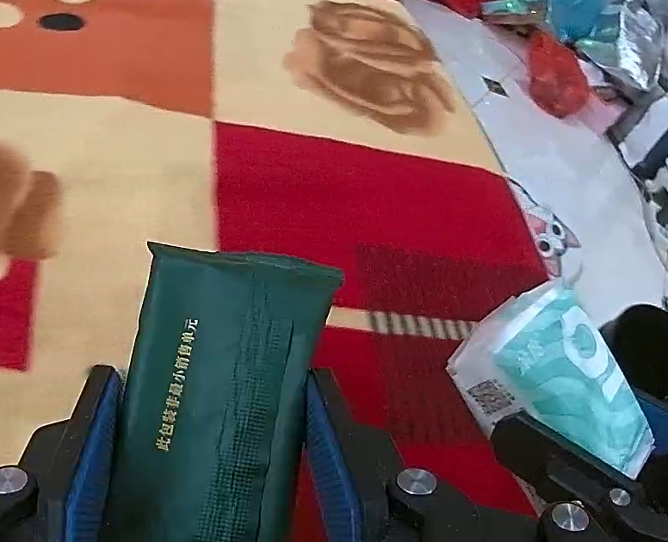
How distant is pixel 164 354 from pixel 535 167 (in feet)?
4.95

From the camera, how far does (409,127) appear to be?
383 mm

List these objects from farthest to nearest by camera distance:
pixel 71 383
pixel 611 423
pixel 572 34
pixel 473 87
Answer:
pixel 572 34, pixel 473 87, pixel 71 383, pixel 611 423

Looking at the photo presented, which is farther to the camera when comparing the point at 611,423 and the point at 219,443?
the point at 611,423

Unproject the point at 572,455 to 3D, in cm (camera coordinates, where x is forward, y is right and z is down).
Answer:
(14.0, 7.3, 5.3)

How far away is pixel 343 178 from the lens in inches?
12.69

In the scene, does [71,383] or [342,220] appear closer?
[71,383]

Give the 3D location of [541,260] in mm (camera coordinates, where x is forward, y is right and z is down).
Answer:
(357, 148, -7)

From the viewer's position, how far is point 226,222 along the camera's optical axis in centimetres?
26.9

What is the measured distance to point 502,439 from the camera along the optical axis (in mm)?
156

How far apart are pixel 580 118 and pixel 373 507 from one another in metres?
2.04

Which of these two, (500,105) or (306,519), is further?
(500,105)

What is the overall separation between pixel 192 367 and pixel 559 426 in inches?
4.42

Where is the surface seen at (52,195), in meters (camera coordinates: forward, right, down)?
(0.237, -0.139, -0.038)

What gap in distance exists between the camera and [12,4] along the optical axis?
31.7 centimetres

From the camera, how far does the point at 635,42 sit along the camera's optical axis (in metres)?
1.67

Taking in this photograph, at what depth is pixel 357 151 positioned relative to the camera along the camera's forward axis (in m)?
0.34

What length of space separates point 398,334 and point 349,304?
1.17 inches

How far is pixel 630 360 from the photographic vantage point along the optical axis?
0.44 metres

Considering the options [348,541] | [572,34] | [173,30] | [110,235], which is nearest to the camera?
[348,541]

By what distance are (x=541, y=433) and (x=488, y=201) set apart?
0.24 m

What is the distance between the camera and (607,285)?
4.162 ft

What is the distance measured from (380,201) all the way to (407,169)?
4.4cm
